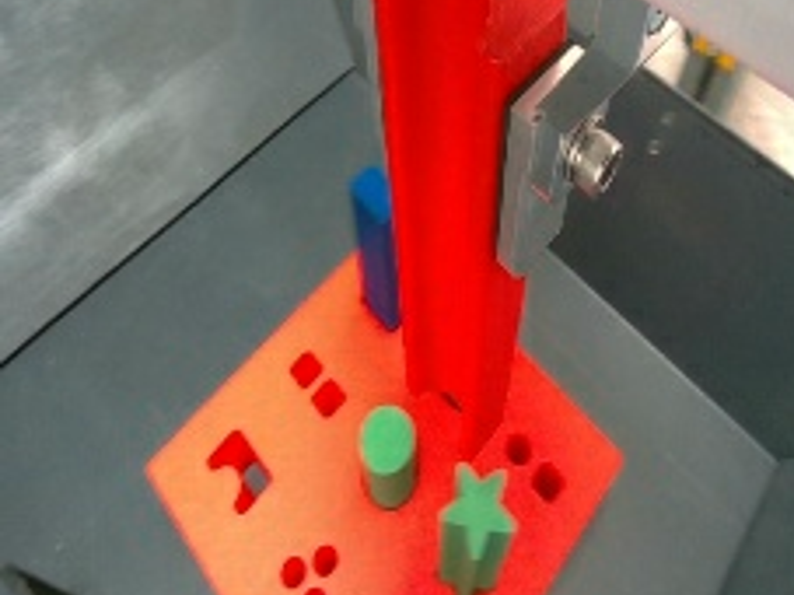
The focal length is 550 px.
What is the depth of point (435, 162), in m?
0.161
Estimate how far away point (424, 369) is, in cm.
23.4
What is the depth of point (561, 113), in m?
0.113
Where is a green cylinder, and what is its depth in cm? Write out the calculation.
Location: (390, 460)
Edges: (362, 458), (414, 458)
Size in pixels = 414 - 362 = 52 px
Actual size ≈ 3.1 cm
Distance = focal length · actual size / size in pixels = 550 · 3.1 / 52 = 32.8 cm
